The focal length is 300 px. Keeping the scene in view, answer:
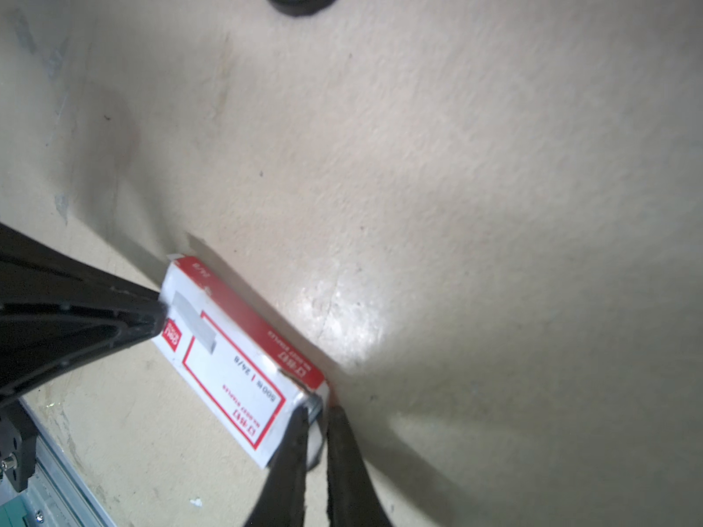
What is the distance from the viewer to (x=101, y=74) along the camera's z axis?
124 mm

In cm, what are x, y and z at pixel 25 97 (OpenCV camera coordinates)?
(-19.3, -9.2, 15.3)

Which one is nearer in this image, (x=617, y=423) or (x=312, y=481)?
(x=617, y=423)

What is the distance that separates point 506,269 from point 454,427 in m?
0.044

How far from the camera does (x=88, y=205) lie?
0.142 meters

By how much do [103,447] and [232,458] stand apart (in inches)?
4.65

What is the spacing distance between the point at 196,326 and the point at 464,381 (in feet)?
0.299

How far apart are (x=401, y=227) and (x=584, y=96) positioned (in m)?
0.045

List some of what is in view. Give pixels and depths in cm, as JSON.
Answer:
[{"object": "box", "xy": [230, 365], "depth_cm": 10.1}]

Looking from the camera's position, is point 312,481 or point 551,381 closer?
point 551,381

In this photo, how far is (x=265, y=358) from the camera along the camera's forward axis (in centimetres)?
9.5

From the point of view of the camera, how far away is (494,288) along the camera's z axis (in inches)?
3.09

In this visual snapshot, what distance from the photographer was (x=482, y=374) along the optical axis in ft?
0.271

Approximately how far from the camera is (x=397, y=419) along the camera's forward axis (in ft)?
0.306

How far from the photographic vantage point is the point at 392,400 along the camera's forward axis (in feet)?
0.305

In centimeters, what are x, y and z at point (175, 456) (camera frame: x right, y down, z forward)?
(-9.0, 9.2, 14.3)

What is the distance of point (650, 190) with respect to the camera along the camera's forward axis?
66mm

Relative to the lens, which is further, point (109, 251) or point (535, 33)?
point (109, 251)
